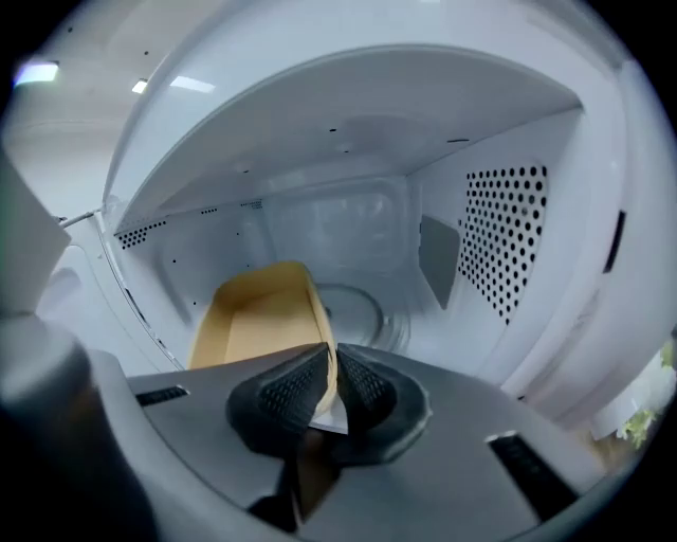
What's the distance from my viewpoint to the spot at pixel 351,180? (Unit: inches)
The depth is 9.8 in.
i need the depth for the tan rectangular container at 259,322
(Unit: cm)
Approximately 16.2 cm.
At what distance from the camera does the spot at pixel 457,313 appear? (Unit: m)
It's about 0.097 m away.
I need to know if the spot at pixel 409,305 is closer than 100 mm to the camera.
No
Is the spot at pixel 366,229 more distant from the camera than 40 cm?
No
